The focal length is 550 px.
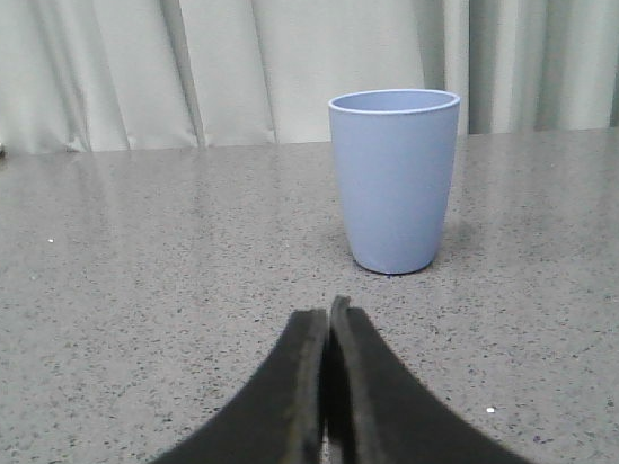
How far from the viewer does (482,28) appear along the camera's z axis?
612 millimetres

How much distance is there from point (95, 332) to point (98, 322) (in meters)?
0.01

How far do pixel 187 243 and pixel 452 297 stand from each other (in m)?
0.20

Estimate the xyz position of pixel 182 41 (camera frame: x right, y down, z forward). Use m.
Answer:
(-0.140, -0.211, 0.617)

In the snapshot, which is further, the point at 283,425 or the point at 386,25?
the point at 386,25

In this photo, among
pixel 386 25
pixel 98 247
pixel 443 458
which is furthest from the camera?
pixel 386 25

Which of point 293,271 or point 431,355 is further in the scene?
point 293,271

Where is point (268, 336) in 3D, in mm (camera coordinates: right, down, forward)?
(-21, 55, 293)

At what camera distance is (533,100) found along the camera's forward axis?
0.64 metres

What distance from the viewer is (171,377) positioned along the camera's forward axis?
0.873 ft

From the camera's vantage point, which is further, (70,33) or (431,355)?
(70,33)

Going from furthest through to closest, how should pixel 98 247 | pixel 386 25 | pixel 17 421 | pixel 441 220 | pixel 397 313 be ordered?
1. pixel 386 25
2. pixel 98 247
3. pixel 441 220
4. pixel 397 313
5. pixel 17 421

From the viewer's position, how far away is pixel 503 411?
232mm

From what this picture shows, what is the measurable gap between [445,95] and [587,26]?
379 mm

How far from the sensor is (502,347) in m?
0.27

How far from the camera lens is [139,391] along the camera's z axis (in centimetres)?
25.9

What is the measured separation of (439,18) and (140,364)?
0.50 meters

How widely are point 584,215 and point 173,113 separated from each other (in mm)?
453

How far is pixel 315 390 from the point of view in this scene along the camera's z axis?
81mm

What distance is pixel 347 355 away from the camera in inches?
3.57

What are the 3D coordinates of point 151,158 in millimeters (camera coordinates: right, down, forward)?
(-181, -85, 646)

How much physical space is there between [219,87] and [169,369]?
427 mm

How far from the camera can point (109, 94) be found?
652mm
